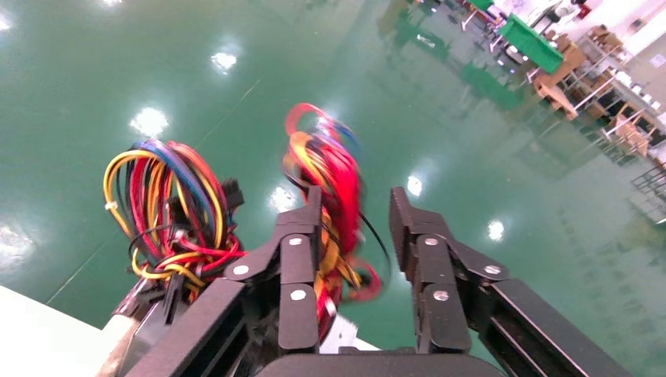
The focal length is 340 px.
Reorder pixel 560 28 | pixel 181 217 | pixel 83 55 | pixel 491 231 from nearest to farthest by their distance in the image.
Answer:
pixel 181 217, pixel 83 55, pixel 491 231, pixel 560 28

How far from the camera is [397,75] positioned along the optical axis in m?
3.17

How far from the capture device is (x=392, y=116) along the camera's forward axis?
2.72 metres

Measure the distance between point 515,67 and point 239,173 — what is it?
5.28 metres

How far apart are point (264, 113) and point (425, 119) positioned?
1.54 meters

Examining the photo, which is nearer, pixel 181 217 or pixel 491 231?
pixel 181 217

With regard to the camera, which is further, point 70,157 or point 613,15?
point 613,15

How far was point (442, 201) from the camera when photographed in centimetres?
242.7

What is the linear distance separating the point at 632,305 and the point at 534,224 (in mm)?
1097

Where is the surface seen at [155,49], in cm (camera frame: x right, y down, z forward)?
(-98.9, -79.2, 187.3)

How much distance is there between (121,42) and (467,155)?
103.85 inches

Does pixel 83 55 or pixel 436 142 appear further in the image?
pixel 436 142

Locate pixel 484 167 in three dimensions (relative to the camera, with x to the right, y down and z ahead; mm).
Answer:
(1316, -220, 3019)

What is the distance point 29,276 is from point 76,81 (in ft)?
3.00

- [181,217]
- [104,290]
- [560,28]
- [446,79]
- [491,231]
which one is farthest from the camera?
[560,28]

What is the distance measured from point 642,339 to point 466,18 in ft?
16.02

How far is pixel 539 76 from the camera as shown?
213.85 inches

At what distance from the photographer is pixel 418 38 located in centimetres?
399.3

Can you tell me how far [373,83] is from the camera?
2859 millimetres

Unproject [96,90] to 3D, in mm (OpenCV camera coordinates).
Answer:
(-1089, -464, 1546)

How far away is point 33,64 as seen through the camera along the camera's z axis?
1468 mm

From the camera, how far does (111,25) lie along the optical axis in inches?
71.22

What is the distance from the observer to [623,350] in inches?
97.23
